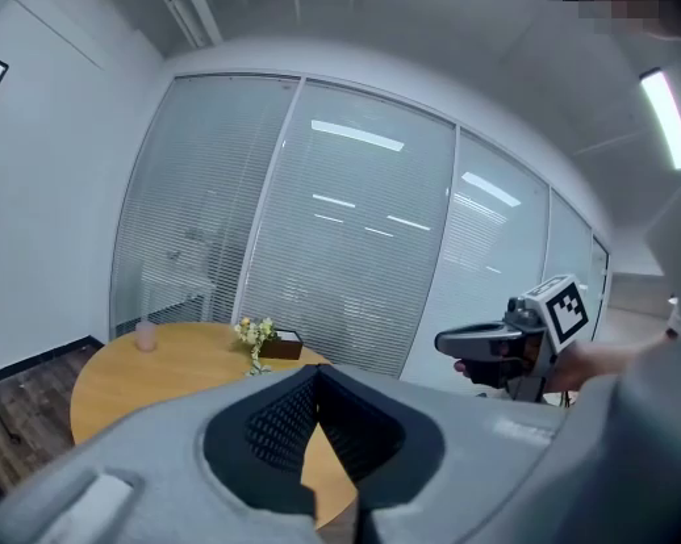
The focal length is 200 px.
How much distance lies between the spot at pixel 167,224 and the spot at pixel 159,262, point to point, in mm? 264mm.
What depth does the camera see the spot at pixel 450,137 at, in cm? 118.6cm.
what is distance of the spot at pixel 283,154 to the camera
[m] 1.063m.
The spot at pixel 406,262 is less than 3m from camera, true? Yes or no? Yes.
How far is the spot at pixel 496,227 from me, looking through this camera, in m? 1.281m.
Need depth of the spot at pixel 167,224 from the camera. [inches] 39.5in.
